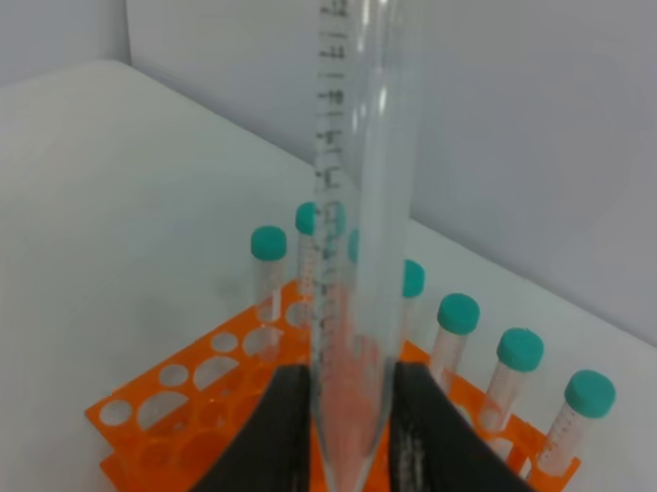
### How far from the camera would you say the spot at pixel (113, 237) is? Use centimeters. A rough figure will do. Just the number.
53

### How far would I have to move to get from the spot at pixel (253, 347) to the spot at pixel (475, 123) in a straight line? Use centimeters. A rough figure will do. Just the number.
25

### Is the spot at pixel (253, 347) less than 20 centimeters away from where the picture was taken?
No

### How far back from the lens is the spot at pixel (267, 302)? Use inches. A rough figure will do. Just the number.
16

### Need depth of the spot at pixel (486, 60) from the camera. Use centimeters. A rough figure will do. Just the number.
48

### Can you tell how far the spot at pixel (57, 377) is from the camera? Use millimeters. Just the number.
415

